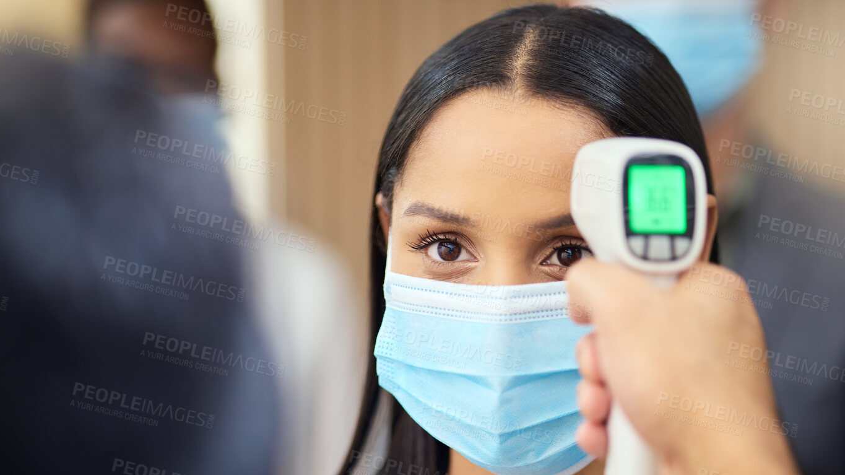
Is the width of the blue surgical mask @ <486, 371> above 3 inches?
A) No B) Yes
B
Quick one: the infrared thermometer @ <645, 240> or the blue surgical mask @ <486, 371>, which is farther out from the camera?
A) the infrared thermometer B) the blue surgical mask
B
